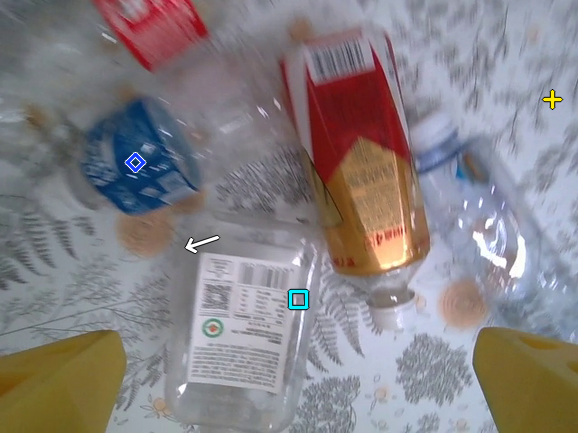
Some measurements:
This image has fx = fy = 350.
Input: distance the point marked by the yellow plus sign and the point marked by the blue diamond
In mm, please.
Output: Around 291 millimetres.
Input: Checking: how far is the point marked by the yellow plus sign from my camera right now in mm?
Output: Approximately 256 millimetres.
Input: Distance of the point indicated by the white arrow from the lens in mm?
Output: That's 262 millimetres.
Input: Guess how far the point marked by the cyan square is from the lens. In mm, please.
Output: 267 millimetres or so.
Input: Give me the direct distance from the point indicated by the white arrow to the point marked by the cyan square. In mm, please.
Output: My estimate is 92 millimetres.
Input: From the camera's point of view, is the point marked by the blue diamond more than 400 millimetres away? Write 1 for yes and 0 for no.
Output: 0
